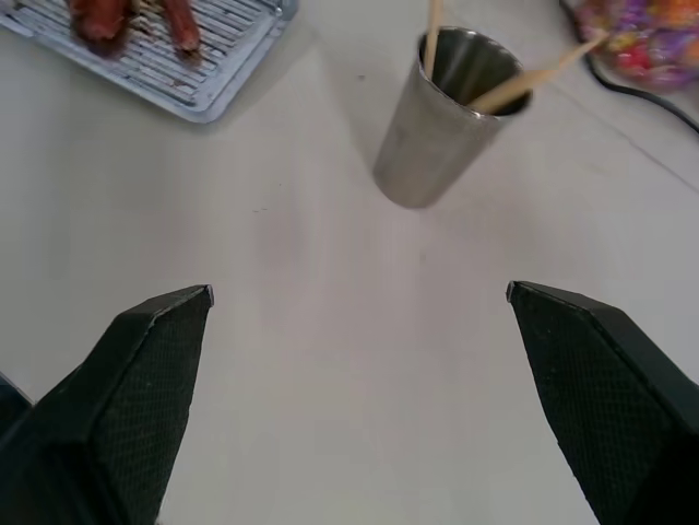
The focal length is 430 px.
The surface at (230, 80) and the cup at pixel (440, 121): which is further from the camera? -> surface at (230, 80)
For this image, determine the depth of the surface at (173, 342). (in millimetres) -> 79
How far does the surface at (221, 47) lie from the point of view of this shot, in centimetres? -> 29.3
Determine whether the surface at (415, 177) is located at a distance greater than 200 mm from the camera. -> Yes.
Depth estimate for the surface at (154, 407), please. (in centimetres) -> 7.0
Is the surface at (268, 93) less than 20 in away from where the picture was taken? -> Yes.
